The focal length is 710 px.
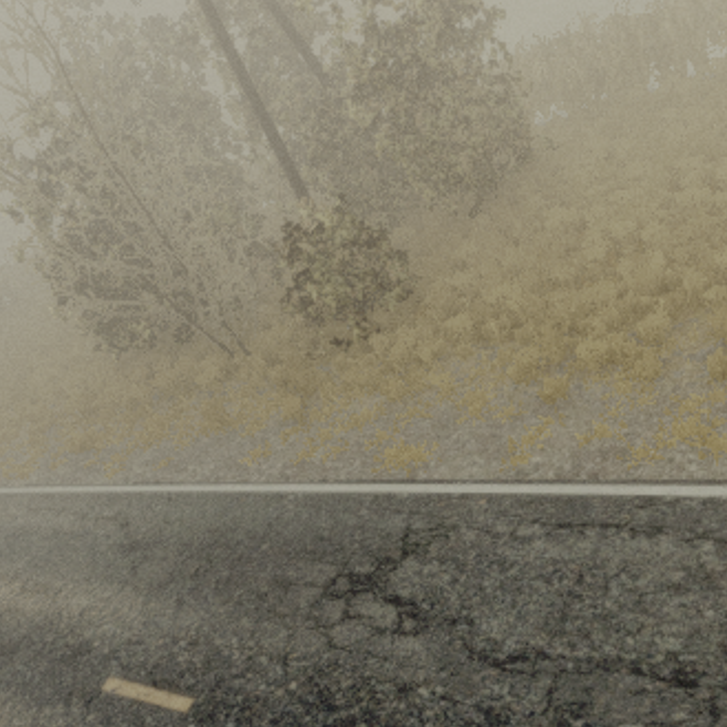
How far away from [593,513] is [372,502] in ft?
10.9

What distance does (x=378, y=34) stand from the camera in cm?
1382

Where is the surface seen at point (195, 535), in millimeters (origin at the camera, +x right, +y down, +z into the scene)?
(-2616, 2788, 11345)

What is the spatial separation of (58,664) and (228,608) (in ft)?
9.46

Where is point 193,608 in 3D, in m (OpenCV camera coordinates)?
(-2.32, 3.43, 9.75)

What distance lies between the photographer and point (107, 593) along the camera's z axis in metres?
11.2

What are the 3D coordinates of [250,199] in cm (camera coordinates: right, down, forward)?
(-324, -474, 2281)

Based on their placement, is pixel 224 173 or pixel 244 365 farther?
pixel 224 173

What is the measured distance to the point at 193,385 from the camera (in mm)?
17235

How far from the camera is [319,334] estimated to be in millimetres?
15678

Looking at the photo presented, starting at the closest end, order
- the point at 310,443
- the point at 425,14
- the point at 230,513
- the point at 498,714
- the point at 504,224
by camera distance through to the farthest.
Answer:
the point at 498,714, the point at 230,513, the point at 310,443, the point at 425,14, the point at 504,224

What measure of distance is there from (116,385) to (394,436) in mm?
9785

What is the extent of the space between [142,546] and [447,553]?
19.3ft

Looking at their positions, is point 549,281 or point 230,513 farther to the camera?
point 549,281

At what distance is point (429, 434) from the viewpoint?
10855mm

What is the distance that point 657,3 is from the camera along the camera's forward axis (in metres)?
19.8

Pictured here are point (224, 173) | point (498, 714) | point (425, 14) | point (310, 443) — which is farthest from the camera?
point (224, 173)

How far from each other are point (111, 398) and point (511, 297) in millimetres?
10578

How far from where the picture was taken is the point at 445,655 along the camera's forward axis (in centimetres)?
698

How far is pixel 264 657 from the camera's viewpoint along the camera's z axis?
8.28 meters

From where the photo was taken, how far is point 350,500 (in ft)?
33.3

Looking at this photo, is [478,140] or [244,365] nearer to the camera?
[478,140]

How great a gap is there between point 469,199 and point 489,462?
30.7 ft
